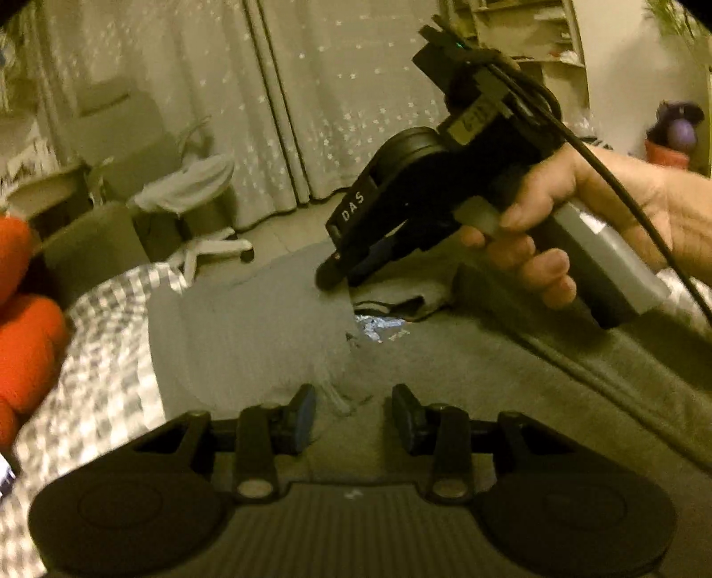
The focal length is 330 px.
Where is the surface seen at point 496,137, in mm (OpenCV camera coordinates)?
(71, -86, 135)

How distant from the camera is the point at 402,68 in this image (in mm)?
1502

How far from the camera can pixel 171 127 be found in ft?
4.10

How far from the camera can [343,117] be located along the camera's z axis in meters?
1.54

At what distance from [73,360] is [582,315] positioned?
483mm

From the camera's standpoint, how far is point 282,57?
1.26 meters

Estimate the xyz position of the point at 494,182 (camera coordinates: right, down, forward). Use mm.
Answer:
(80, -73, 164)

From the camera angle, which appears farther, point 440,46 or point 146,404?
point 146,404

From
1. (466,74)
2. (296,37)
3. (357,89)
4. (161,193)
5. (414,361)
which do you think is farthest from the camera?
(357,89)

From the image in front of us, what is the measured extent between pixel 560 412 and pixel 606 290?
0.07m

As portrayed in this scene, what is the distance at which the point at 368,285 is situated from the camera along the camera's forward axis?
0.789 feet

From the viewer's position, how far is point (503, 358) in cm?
17.3

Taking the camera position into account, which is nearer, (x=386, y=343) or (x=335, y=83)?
(x=386, y=343)

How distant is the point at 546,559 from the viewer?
3.5 centimetres

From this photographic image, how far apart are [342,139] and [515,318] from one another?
66.80 inches

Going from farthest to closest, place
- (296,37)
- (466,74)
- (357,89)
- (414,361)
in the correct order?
1. (357,89)
2. (296,37)
3. (414,361)
4. (466,74)

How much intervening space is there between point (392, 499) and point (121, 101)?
1769mm

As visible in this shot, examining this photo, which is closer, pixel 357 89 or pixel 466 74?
pixel 466 74

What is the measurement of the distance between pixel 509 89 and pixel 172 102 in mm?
1703

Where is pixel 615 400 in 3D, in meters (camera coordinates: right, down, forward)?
(0.138, 0.045, 0.129)

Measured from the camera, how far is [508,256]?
16.3 centimetres

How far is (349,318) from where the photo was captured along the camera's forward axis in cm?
21.0

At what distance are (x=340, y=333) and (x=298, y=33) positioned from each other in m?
1.78
